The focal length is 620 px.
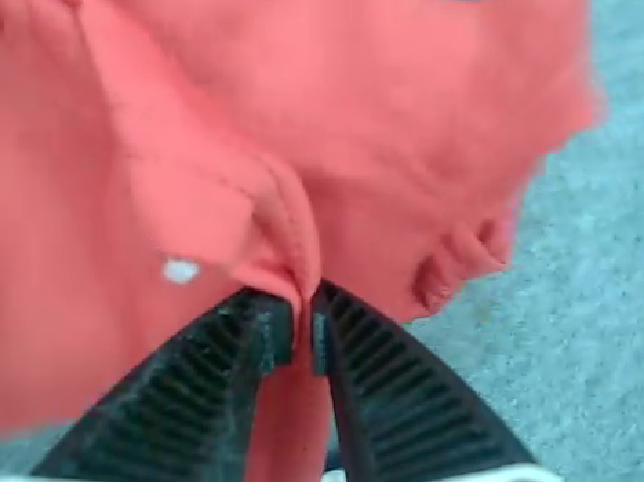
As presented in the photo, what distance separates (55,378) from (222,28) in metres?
0.091

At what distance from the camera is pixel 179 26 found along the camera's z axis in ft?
0.435

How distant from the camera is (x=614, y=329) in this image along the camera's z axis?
0.251 metres

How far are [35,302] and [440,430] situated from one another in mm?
99

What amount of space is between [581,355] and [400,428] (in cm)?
18.6

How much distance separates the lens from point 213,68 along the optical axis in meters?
0.138

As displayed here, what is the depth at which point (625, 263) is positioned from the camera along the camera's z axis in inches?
9.24

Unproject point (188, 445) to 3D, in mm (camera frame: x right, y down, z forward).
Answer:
(-18, 28, 89)

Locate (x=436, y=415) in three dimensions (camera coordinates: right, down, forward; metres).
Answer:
(0.017, 0.026, 0.093)

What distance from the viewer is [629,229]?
227mm

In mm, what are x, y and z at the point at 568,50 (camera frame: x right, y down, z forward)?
(70, -54, 173)

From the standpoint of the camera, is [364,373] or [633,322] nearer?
[364,373]

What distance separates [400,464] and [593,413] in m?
0.221

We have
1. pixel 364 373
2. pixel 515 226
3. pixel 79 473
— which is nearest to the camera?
pixel 79 473

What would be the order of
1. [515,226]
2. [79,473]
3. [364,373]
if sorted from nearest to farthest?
[79,473] < [364,373] < [515,226]

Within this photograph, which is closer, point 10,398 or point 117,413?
point 117,413

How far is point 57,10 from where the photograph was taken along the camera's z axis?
12.1 centimetres

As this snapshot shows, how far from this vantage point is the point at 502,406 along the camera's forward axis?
24.6cm

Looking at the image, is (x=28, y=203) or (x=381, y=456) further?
(x=28, y=203)

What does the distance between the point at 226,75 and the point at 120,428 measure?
0.081 meters

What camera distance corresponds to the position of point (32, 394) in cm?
15.3

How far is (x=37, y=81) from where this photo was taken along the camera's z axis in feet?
0.420
